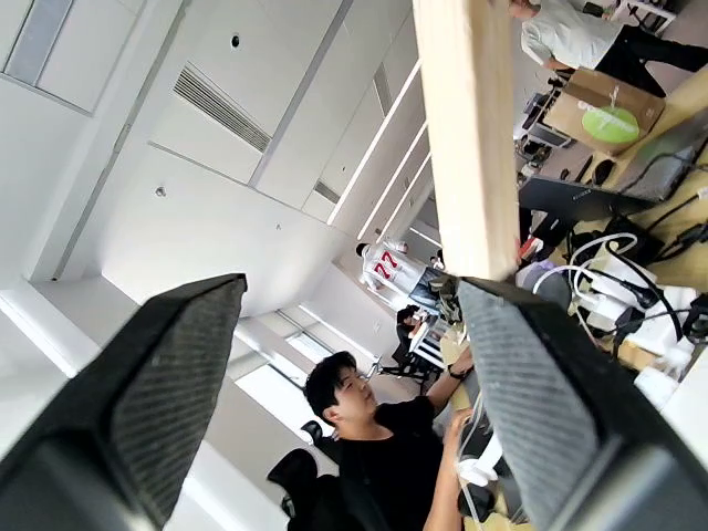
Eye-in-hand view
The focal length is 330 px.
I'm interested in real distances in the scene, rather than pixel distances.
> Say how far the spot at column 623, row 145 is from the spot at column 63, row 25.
2019 mm
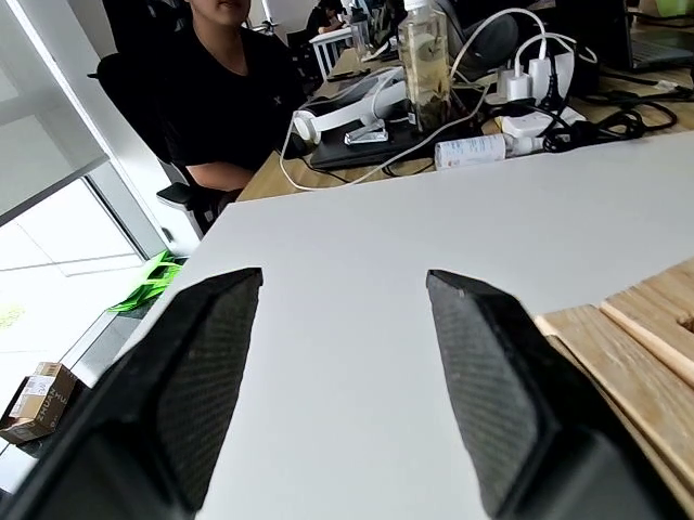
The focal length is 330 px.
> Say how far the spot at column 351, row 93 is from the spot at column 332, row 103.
43 mm
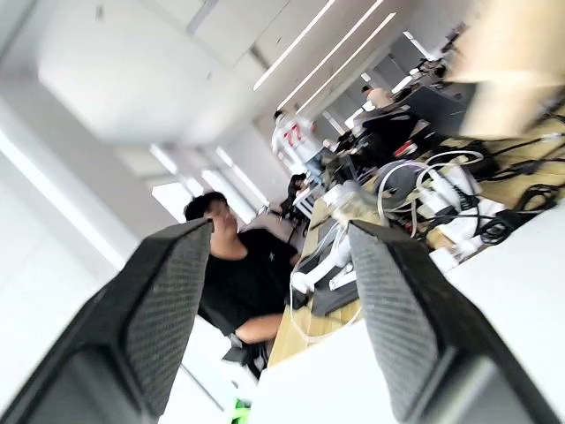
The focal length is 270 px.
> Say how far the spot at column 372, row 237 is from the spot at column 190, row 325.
61 mm
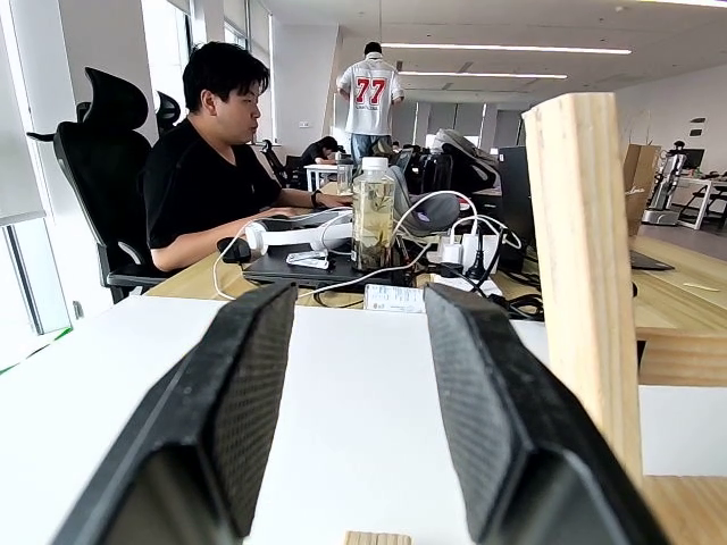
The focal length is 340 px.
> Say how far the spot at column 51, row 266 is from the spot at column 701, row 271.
2140 mm
